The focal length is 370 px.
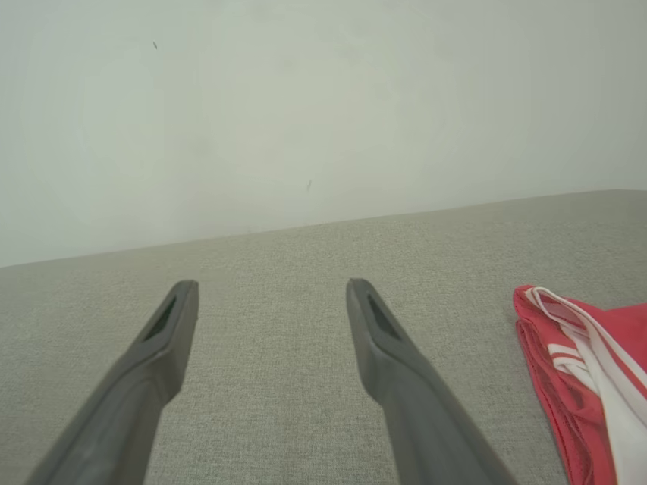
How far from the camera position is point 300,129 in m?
0.549

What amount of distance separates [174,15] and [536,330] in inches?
21.47

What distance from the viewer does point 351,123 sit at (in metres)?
0.544

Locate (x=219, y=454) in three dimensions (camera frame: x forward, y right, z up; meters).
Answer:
(0.209, -0.061, -0.125)

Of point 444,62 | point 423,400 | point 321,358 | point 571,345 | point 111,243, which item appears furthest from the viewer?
point 111,243

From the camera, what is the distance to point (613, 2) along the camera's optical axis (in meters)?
0.470

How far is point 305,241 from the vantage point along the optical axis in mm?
420

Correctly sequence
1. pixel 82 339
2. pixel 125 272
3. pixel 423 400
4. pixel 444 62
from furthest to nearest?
pixel 444 62, pixel 125 272, pixel 82 339, pixel 423 400

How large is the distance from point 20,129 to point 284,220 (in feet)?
1.531

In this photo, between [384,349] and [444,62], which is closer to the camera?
[384,349]

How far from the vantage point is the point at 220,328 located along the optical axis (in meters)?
0.296

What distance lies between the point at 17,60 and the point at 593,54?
2.648 ft

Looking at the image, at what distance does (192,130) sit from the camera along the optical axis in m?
0.553

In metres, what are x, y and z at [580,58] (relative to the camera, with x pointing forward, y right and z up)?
(0.499, 0.327, 0.235)

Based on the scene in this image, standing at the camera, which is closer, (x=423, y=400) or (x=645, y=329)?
(x=423, y=400)

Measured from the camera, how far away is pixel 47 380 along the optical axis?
0.879ft

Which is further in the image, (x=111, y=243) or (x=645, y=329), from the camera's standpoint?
(x=111, y=243)

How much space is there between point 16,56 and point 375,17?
20.89 inches

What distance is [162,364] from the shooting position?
0.075 m

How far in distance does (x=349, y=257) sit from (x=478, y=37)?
346 millimetres

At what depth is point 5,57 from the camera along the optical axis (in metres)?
0.505

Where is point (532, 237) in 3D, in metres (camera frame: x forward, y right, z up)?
(0.366, 0.194, 0.004)

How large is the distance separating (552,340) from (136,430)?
232 mm
